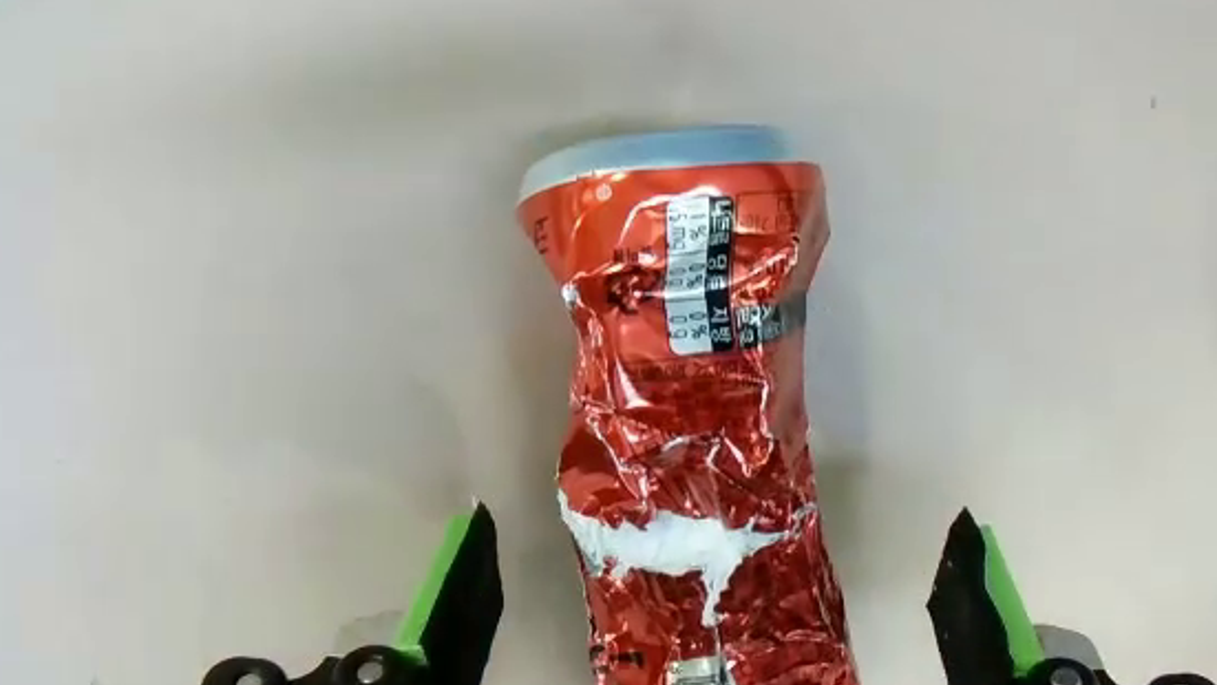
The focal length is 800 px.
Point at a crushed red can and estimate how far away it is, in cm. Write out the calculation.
Pixel: (703, 513)
Edge pixels: (557, 490), (811, 463)
Size in pixels = √((811 - 557)² + (490 - 463)²) = 255 px
Real size ≈ 4.2 cm
Distance = focal length × real size / size in pixels = 800 × 4.2 / 255 = 13.2 cm
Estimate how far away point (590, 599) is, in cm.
13.2
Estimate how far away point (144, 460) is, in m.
0.146
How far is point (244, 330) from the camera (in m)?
0.146
